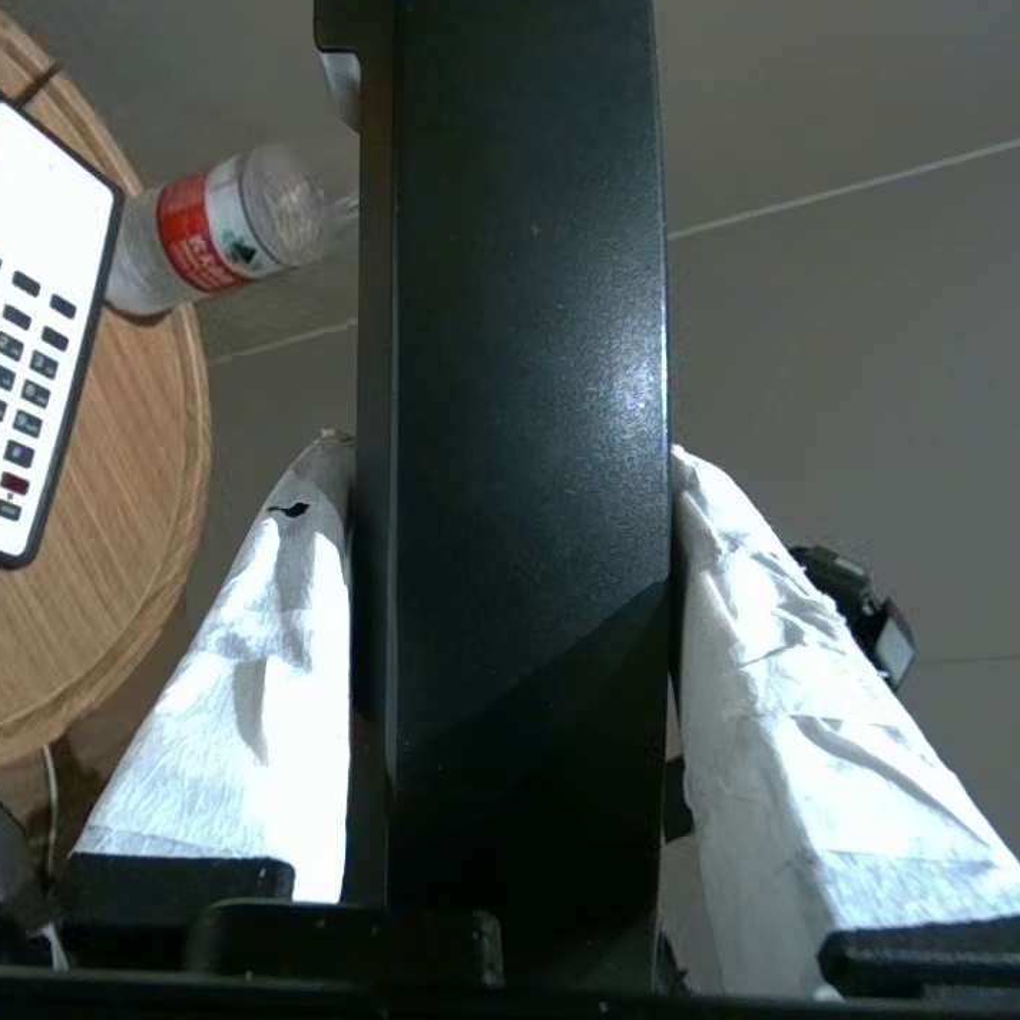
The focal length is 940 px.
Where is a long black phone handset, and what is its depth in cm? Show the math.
Location: (517, 420)
Endpoints: (358, 495), (668, 475)
Apparent span = √((668 - 358)² + (495 - 475)²) = 311 px
Actual span ≈ 3.1 cm
Distance from the camera = focal length · actual span / apparent span = 940 · 3.1 / 311 = 9.4 cm
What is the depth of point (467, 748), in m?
0.091
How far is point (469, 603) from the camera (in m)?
0.092
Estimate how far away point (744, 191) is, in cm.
97.7
